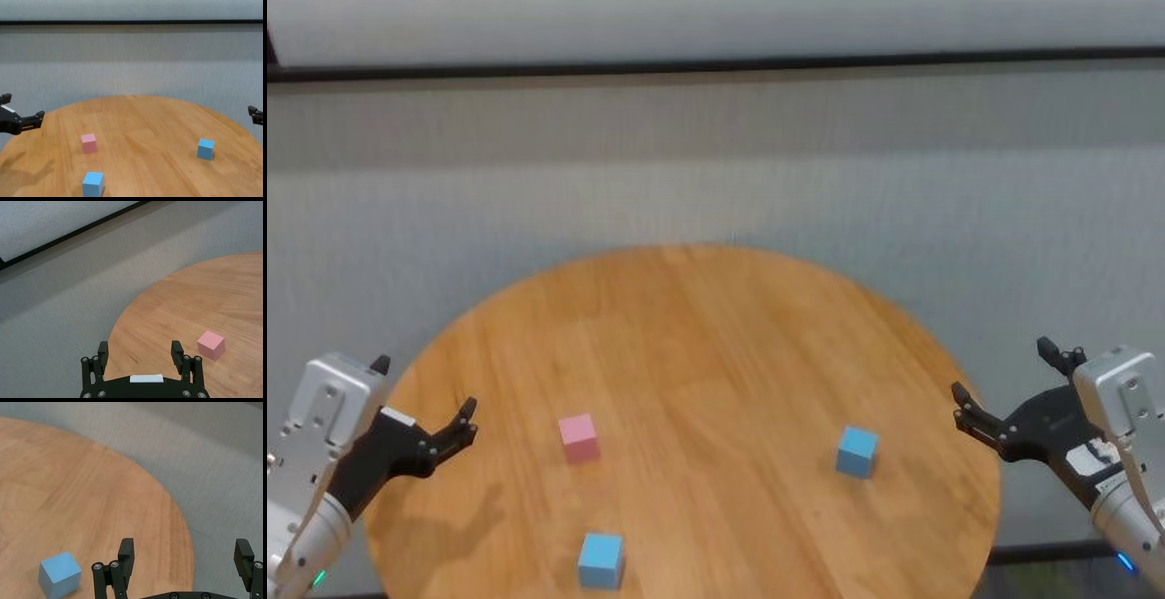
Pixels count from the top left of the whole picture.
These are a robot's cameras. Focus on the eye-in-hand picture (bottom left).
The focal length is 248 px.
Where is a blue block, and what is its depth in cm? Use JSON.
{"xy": [59, 576], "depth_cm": 23.9}
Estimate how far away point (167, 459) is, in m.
0.57
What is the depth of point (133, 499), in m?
0.44
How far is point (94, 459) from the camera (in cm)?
51.8
